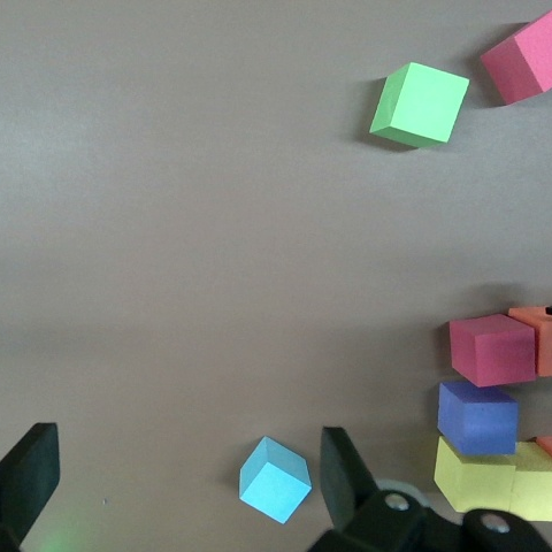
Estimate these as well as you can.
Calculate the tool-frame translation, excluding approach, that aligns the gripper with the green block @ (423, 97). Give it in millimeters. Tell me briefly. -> Go 207 millimeters right and 215 millimeters up.
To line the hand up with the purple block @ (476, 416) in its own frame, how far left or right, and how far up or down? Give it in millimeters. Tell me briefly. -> Move the gripper 290 millimeters right and 113 millimeters down.
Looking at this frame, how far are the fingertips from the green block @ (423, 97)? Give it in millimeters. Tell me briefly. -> The gap is 409 millimeters.
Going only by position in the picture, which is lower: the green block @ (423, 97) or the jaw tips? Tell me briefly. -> In the picture, the jaw tips appear lower than the green block @ (423, 97).
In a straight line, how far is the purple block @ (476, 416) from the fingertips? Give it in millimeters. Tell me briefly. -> 438 millimeters in a straight line.
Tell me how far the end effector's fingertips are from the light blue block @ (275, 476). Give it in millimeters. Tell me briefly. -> My estimate: 386 millimeters.
